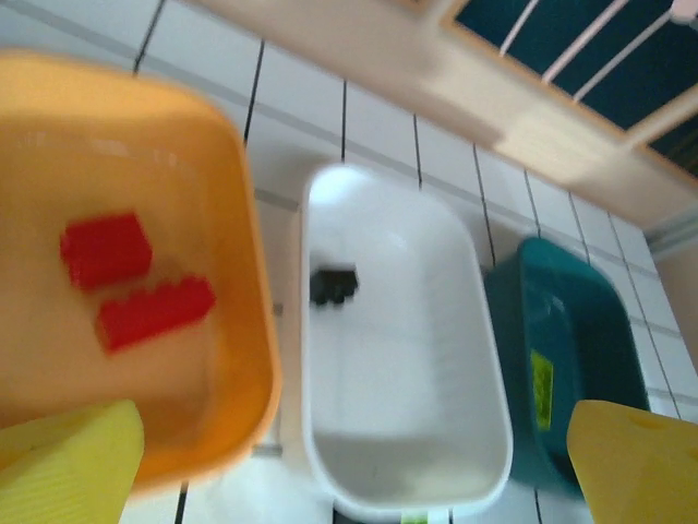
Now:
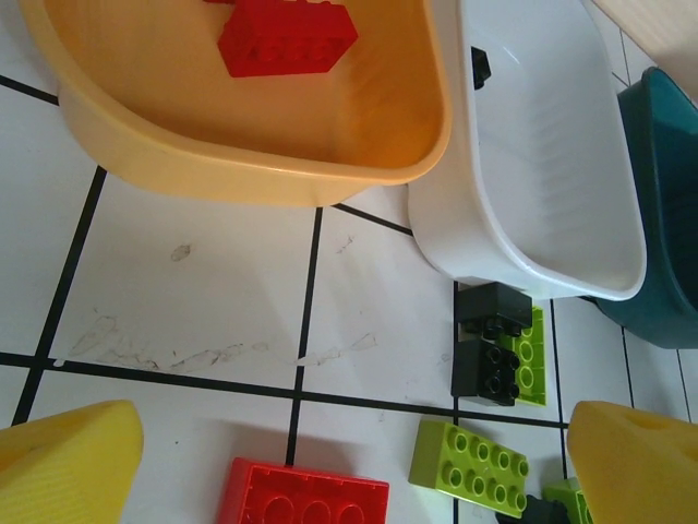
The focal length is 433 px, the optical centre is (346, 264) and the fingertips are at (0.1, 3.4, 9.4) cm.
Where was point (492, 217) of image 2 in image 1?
[316, 467]
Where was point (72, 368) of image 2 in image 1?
out of view
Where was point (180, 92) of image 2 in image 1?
[54, 387]
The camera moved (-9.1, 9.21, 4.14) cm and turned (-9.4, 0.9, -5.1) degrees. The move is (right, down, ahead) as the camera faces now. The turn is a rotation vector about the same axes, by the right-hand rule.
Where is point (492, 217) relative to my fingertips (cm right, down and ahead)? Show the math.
In image 1: (316, 467)
Lens distortion: small
Corrected for the turn = (316, 467) rotated by (9.4, -0.9, 5.1) degrees = (297, 383)
Disparity in x = 297 − 492 = -195 px
Pixels from centre = 297 − 346 = -49 px
Depth = (focal length × move right − pixels from centre × move ahead) ÷ disparity = (433 × (-9.1) − (-49) × 4.14) ÷ (-195) = (-3940.3 − (-202.86)) ÷ (-195) = -3737.44 ÷ (-195) = 19.2 cm
Right of the camera = (x − centre x) × depth ÷ focal length = (492 − 346) × 19.2 ÷ 433 = 6.5 cm
Down from the camera = (y − centre y) × depth ÷ focal length = (217 − 264) × 19.2 ÷ 433 = -2.1 cm
From the fingertips = (right, down, depth) − fingertips = (6.5, -2.1, 19.2) − (0.1, 3.4, 9.4) = (6.4, -5.5, 9.8) cm
Would the fingertips close on that exact spot? no
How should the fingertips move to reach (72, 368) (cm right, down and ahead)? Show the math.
In image 1: out of view, so can't triangulate
Depth by eye ≈ 15.2 cm
Right of the camera ≈ -9.8 cm
Down from the camera ≈ 3.7 cm
From the fingertips = (right, down, depth) − fingertips = (-9.8, 3.7, 15.2) − (0.1, 3.4, 9.4) = (-9.9, 0.3, 5.8) cm
Would the fingertips close on that exact spot? no
